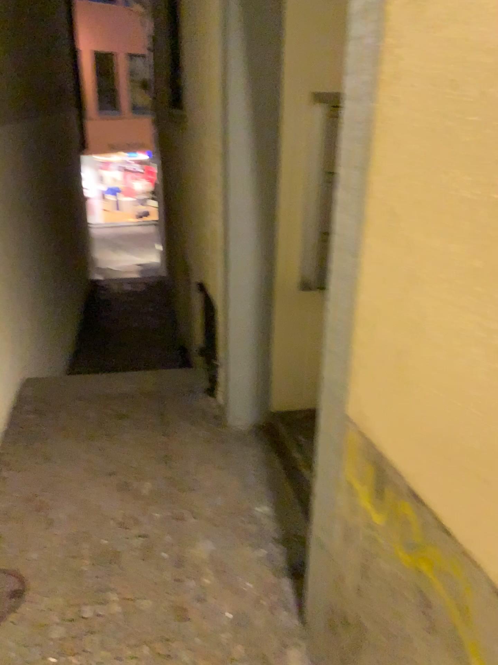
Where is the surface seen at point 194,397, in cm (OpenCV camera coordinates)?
(-36, 48, 371)

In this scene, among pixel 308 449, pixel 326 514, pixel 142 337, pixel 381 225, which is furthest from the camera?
pixel 142 337

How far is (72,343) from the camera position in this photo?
176 inches

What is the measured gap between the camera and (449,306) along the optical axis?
932 millimetres

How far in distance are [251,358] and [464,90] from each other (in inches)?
97.9

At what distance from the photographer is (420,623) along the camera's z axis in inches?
43.3

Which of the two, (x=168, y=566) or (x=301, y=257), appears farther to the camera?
(x=301, y=257)

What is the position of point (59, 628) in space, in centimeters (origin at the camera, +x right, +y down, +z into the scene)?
(-71, 114, 208)

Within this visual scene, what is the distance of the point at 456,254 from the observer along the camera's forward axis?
0.89m

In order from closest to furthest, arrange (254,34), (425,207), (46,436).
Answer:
(425,207) < (254,34) < (46,436)

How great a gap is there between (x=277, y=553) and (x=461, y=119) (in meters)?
2.06

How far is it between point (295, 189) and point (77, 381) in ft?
6.84

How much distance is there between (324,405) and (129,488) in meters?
1.62

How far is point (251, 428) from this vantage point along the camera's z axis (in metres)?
3.36

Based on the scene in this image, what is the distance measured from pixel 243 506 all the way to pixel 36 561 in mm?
958

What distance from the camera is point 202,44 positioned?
3029 mm

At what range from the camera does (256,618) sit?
83.6 inches

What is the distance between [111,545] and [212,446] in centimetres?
86

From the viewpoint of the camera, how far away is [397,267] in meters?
1.11

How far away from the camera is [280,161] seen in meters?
2.86

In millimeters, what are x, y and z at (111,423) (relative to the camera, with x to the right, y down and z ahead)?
(-839, 603, 3402)

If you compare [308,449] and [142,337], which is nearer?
[308,449]

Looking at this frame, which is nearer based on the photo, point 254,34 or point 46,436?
point 254,34
